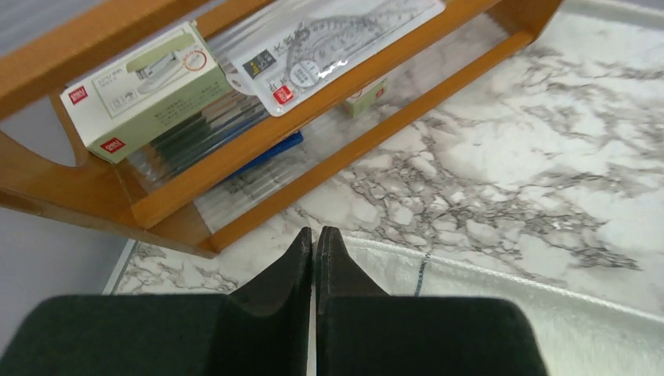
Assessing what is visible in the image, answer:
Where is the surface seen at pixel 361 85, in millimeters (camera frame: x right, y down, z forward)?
(21, -85, 270)

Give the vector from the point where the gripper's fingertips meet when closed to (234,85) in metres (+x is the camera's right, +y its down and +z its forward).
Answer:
(-0.071, -0.101, 0.113)

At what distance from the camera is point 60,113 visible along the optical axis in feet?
0.83

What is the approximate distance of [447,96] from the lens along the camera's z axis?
0.41m

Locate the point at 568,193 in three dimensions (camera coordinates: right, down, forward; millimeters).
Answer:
(270, 1, 389)

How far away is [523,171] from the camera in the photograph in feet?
1.31

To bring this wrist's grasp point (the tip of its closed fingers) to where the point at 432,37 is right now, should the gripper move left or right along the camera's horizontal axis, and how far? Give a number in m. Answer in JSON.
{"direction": "right", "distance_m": 0.087}

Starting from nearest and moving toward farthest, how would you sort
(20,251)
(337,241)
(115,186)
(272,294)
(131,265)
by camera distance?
1. (272,294)
2. (337,241)
3. (115,186)
4. (20,251)
5. (131,265)

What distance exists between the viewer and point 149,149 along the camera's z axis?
0.29 metres

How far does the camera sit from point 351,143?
1.323 feet

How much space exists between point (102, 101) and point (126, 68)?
1.18 inches

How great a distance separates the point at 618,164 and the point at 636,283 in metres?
0.14

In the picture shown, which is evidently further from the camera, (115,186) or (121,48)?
(115,186)

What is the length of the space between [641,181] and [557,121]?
0.11 m

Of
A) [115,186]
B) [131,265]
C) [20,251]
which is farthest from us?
[131,265]

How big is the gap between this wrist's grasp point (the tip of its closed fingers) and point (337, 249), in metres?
0.04

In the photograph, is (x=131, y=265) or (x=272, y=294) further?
(x=131, y=265)

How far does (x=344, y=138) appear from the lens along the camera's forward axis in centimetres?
42.5

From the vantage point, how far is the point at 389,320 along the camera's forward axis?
3.2 cm

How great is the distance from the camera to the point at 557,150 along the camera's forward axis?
404 millimetres

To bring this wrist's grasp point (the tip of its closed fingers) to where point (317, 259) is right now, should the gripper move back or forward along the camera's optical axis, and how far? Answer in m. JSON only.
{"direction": "back", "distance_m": 0.043}

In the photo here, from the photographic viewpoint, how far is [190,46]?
25.2 cm

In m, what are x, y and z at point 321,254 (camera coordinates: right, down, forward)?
(-0.004, 0.020, 0.108)

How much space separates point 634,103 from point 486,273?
29.0 cm

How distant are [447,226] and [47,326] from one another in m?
0.39

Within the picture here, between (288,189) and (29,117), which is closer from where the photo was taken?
(29,117)

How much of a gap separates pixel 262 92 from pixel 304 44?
55 mm
